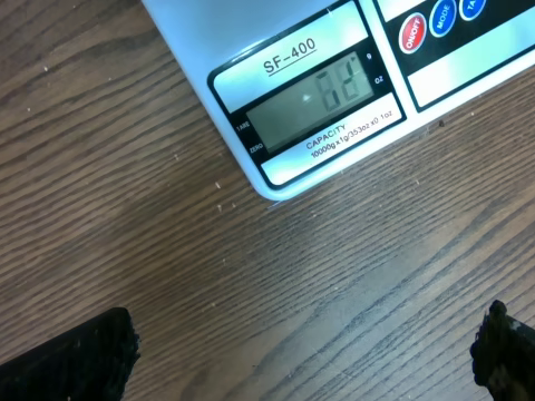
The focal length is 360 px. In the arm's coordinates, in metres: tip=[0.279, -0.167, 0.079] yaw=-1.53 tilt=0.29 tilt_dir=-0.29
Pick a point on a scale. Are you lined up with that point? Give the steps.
Scale: pixel (323, 76)
Where the gripper would land: (294, 236)
Offset right in the picture ≈ 0.010 m
Offset up in the picture ≈ 0.074 m
Picture right, in the arm's axes = (cos(yaw), sin(yaw)) = (cos(-1.53), sin(-1.53)) = (0.041, -0.999)
Picture up, in the arm's axes = (-sin(yaw), cos(yaw)) = (0.999, 0.041)
Move = offset right · picture right + offset up · picture up = 0.010 · (0.041, -0.999) + 0.074 · (0.999, 0.041) = (0.074, -0.007) m
Goal = tip + move = (0.279, -0.167) + (0.074, -0.007) = (0.353, -0.174) m
Distance to move = √(0.074² + (-0.007)²) = 0.074 m
Lined up (within 0.02 m)? 0.074 ≥ 0.02, so no
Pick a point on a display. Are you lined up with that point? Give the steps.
Display: pixel (308, 104)
Where the gripper would land: (294, 236)
Offset right in the picture ≈ 0.004 m
Offset up in the picture ≈ 0.062 m
Picture right, in the arm's axes = (cos(yaw), sin(yaw)) = (cos(-1.53), sin(-1.53)) = (0.041, -0.999)
Picture up, in the arm's axes = (-sin(yaw), cos(yaw)) = (0.999, 0.041)
Move = offset right · picture right + offset up · picture up = 0.004 · (0.041, -0.999) + 0.062 · (0.999, 0.041) = (0.062, -0.001) m
Goal = tip + move = (0.279, -0.167) + (0.062, -0.001) = (0.341, -0.168) m
Distance to move = √(0.062² + (-0.001)²) = 0.062 m
Lined up (within 0.02 m)? 0.062 ≥ 0.02, so no
